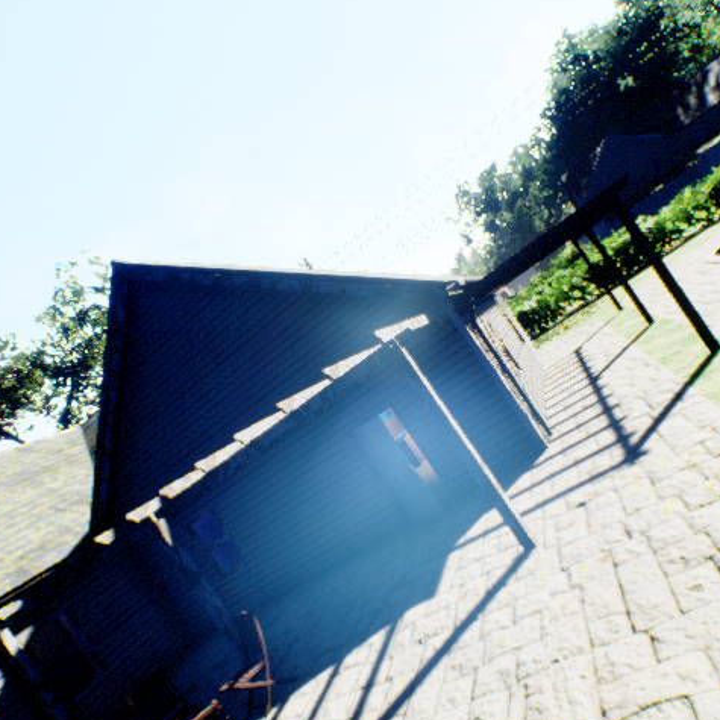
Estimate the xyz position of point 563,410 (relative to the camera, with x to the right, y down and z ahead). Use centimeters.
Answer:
(436, 109, 1000)

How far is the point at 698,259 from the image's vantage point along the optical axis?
15.8 m

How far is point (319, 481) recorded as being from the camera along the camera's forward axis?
1021 cm

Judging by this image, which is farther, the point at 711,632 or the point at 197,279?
the point at 197,279

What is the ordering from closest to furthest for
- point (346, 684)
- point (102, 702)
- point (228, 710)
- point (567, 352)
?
point (346, 684), point (228, 710), point (102, 702), point (567, 352)

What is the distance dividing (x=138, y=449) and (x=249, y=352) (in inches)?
156

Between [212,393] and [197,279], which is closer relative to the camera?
[197,279]

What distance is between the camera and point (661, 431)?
20.3 ft

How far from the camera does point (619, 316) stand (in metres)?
15.7

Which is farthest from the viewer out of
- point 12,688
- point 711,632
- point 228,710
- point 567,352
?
point 567,352

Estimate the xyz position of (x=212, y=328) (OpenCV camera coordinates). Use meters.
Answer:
(-3.04, -0.63, 10.48)

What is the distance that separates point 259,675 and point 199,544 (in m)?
4.79

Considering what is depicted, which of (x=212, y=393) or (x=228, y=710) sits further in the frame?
(x=212, y=393)

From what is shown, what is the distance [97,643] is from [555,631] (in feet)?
34.5

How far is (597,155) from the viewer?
181 ft

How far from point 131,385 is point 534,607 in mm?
9943

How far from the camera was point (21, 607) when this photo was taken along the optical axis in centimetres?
910

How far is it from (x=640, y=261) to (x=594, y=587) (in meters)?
23.7

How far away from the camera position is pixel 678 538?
410cm

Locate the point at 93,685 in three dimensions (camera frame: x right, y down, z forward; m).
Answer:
(-5.41, 6.70, 10.11)

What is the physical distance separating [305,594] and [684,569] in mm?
7790

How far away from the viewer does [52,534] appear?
11.8 meters

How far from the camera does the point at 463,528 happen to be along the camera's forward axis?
25.0ft
